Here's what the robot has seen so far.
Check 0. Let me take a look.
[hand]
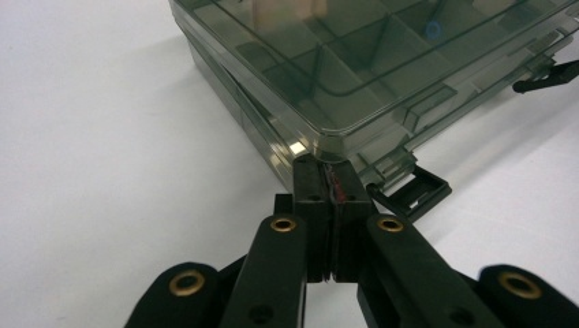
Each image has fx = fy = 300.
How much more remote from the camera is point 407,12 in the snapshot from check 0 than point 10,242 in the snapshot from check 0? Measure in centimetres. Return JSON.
{"answer_cm": 3.9}
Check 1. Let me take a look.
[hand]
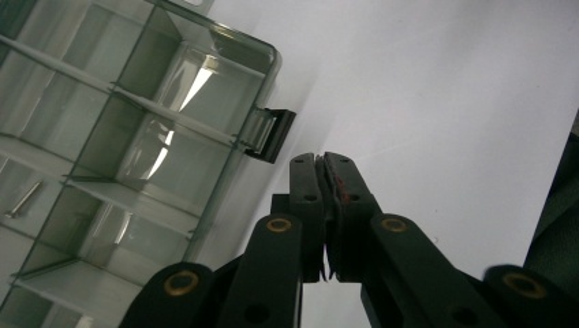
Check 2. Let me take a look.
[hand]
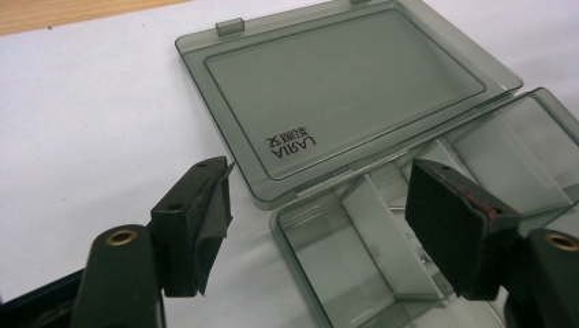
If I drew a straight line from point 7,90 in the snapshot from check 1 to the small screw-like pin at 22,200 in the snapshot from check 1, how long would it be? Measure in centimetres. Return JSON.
{"answer_cm": 6.5}
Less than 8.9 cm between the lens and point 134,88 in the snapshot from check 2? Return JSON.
{"answer": false}
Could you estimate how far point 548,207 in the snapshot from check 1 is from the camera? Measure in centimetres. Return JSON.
{"answer_cm": 24.2}
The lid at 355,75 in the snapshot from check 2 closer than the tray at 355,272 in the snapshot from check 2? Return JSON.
{"answer": false}
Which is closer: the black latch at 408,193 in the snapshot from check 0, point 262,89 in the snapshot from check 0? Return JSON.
{"answer": "point 262,89 in the snapshot from check 0"}
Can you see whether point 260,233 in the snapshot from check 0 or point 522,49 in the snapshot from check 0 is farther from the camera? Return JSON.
{"answer": "point 522,49 in the snapshot from check 0"}
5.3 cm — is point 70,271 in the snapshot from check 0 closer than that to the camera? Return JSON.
{"answer": false}
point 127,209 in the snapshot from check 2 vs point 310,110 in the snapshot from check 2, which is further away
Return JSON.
{"answer": "point 310,110 in the snapshot from check 2"}
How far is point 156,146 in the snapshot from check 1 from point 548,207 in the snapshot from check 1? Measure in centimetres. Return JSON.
{"answer_cm": 30.3}
